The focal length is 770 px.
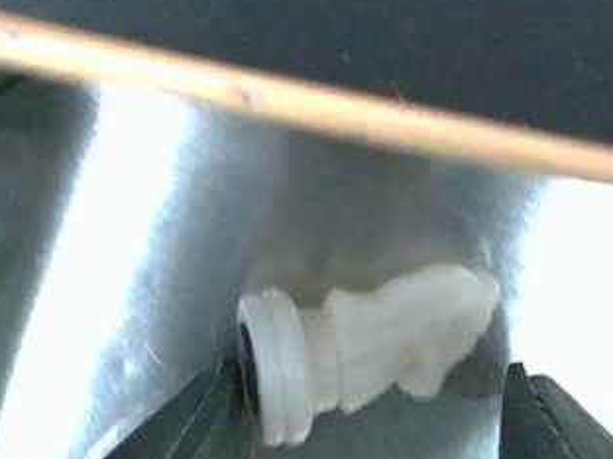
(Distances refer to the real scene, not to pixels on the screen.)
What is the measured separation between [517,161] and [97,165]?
0.06 meters

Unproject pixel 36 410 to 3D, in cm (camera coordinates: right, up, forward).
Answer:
(-3.5, -2.3, 10.7)

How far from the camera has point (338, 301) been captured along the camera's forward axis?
0.326ft

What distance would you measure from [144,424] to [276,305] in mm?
24

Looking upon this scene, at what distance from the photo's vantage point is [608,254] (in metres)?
0.10

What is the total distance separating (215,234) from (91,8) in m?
0.03

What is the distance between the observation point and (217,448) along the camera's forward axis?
0.08 meters

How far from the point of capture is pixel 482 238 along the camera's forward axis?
102mm

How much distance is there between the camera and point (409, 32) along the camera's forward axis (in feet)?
0.33

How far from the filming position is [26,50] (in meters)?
0.10

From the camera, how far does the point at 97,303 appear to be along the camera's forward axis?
104 millimetres

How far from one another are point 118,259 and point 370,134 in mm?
37

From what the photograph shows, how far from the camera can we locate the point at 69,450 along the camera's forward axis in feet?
0.35

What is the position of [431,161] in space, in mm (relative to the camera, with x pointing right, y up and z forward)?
(17, 9, 101)

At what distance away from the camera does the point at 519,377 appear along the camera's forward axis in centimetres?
8.9

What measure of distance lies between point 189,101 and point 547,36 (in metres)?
0.05

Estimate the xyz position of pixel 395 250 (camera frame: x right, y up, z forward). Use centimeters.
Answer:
(1.2, -0.3, 10.2)

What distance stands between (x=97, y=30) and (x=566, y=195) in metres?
0.07
